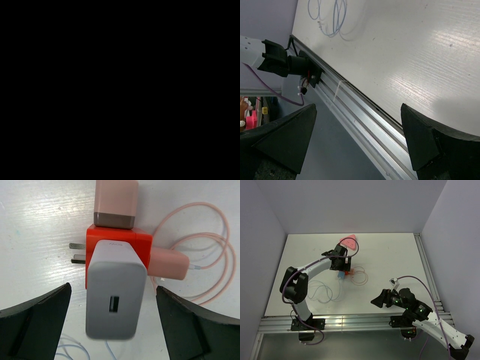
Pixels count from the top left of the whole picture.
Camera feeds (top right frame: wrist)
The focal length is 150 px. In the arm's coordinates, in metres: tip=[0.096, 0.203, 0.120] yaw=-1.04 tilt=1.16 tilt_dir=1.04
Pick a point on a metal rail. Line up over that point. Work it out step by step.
Metal rail: pixel (363, 124)
Going straight down, the gripper lands at: (416, 103)
Offset right in the image ≈ -0.117 m
Offset up in the image ≈ -0.046 m
Image right, in the arm's axes = (cos(yaw), sin(yaw)) = (cos(-1.04), sin(-1.04)) = (0.506, -0.862)
Image up, in the arm's axes = (-sin(yaw), cos(yaw)) = (0.862, 0.506)
Move = offset right * image right + offset up * image up = -0.117 * (0.506, -0.862) + (-0.046) * (0.862, 0.506) = (-0.099, 0.078) m
Goal = tip + move = (0.096, 0.203) + (-0.099, 0.078) = (-0.003, 0.281) m
Distance to move = sqrt((-0.099)^2 + 0.078^2) = 0.126 m
Lined up before moving (within 0.02 m)? 0.126 >= 0.02, so no
